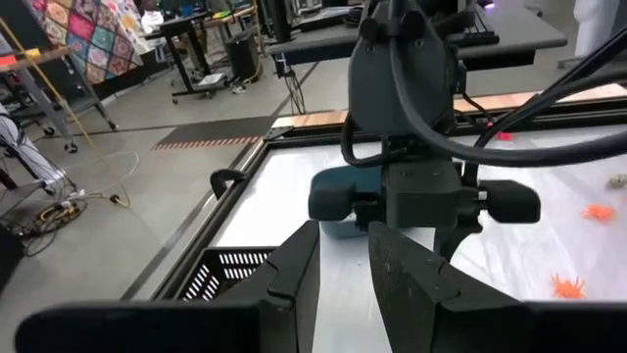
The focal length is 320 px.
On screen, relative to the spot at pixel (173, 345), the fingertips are higher.
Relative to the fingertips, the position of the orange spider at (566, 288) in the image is lower.
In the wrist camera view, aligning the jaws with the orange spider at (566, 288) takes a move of 9.6in right and 6.2in down.
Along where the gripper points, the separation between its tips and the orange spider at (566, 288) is 6.5in.
